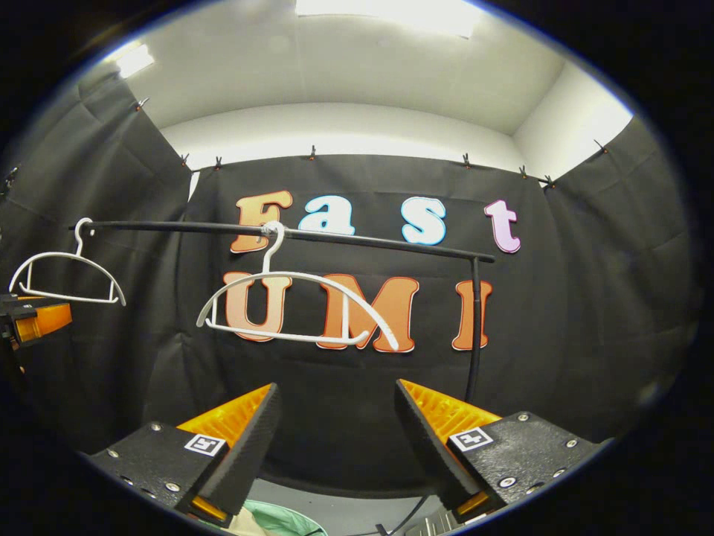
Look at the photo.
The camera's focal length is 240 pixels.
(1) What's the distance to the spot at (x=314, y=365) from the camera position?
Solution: 897 mm
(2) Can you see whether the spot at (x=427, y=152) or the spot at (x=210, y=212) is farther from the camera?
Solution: The spot at (x=427, y=152)
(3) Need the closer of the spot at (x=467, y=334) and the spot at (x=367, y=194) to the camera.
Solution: The spot at (x=467, y=334)
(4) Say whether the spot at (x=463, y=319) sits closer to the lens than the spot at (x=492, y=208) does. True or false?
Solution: True
